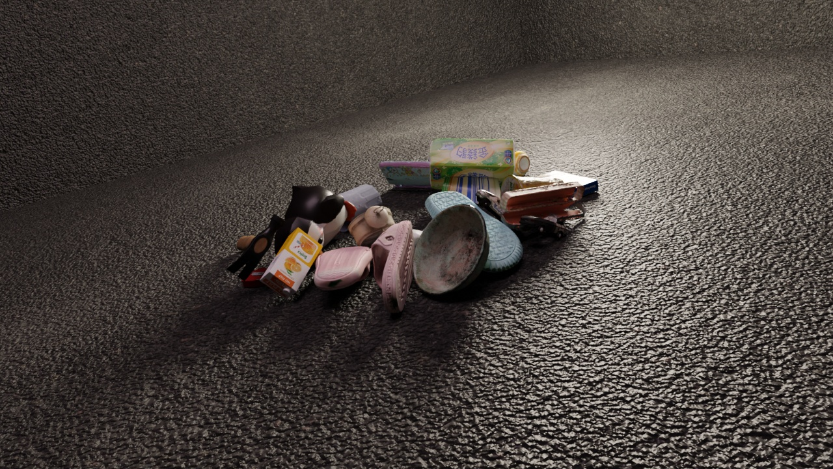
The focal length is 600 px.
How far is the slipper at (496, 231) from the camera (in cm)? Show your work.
Edge pixels: (439, 192), (513, 267)
Real size across the view ≈ 19.1 cm
Apparent size = √((513 − 439)² + (267 − 192)²) = 105 px
Depth = focal length × real size / apparent size = 600 × 19.1 / 105 = 109.1 cm
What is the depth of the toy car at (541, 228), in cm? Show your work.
Edge pixels: (520, 227), (568, 230)
Real size across the view ≈ 8.6 cm
Apparent size = √((568 − 520)² + (230 − 227)²) = 48 px
Depth = focal length × real size / apparent size = 600 × 8.6 / 48 = 107.5 cm
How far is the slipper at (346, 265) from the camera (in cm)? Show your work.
Edge pixels: (314, 271), (370, 263)
Real size across the view ≈ 10.0 cm
Apparent size = √((370 − 314)² + (271 − 263)²) = 57 px
Depth = focal length × real size / apparent size = 600 × 10.0 / 57 = 105.3 cm
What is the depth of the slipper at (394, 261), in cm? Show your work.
Edge pixels: (392, 225), (392, 313)
Real size across the view ≈ 14.8 cm
Apparent size = 313 − 225 = 88 px
Depth = focal length × real size / apparent size = 600 × 14.8 / 88 = 100.9 cm
